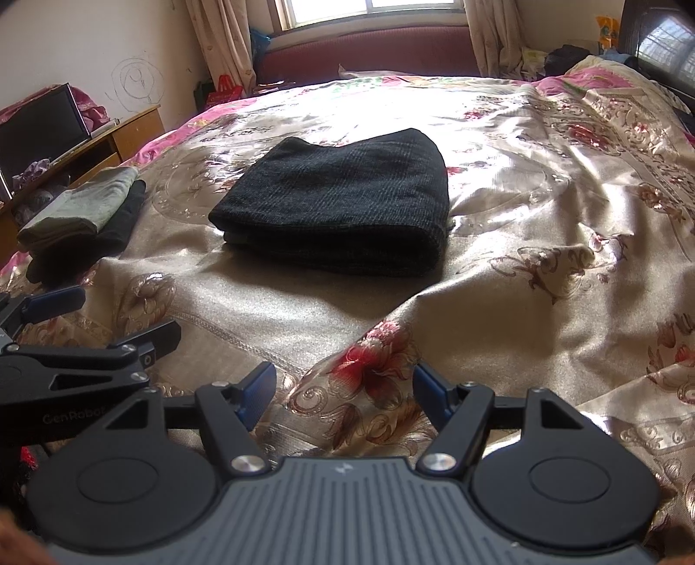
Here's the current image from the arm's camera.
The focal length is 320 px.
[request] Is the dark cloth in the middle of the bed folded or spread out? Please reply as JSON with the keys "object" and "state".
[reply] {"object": "dark cloth", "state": "folded"}
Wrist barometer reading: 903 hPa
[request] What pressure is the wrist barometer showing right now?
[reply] The wrist barometer is showing 903 hPa.
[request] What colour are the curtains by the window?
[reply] Beige.
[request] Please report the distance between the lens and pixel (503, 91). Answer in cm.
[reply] Approximately 75.0cm.
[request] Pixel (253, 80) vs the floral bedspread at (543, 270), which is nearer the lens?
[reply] The floral bedspread at (543, 270).
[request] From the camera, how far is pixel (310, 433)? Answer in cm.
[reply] Approximately 14.0cm.
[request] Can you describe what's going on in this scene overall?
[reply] A black robotic gripper reaches over a large bed covered with a shiny, flower-patterned spread, where some cloth items are neatly folded. A window with curtains lets in daylight at the back, and there are dark screens on the left and right sides of the room. Someone seems to have scribbled on the wall at the left.
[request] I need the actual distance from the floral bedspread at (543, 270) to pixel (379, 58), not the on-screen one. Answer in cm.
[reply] Approximately 224.0cm.
